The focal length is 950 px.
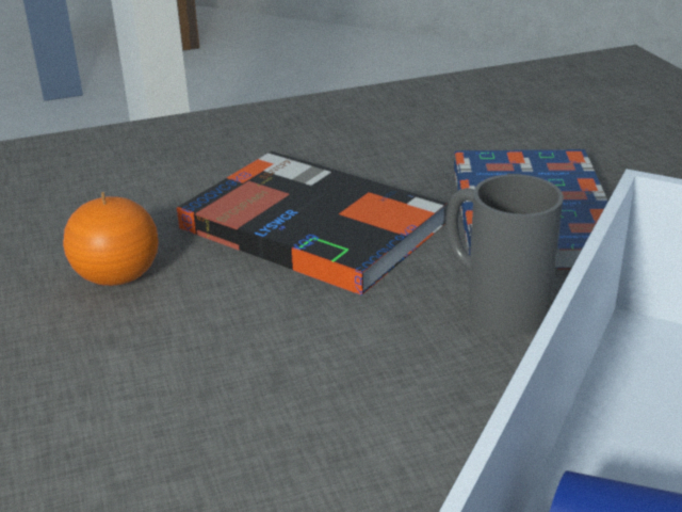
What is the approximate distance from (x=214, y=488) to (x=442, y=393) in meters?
0.174

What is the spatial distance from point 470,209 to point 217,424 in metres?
0.326

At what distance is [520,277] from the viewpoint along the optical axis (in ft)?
2.283

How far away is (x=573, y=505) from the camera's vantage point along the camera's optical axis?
1.618 ft

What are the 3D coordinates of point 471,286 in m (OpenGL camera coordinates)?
(0.101, -0.024, -0.730)

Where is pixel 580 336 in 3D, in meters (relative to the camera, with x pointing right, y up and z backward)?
(0.157, -0.053, -0.616)

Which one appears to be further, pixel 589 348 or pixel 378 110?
pixel 378 110

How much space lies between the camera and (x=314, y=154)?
1.002 m

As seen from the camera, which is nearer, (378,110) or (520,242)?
(520,242)

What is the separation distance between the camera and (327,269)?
78.5 cm

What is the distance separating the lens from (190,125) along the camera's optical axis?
3.521 feet

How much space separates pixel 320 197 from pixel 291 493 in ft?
1.136

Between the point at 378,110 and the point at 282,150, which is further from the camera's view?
the point at 378,110

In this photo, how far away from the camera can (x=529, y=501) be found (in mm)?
575

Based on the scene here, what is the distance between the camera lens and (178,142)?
1.035 m

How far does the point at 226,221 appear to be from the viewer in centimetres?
84.0

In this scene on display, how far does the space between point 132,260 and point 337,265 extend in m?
0.165
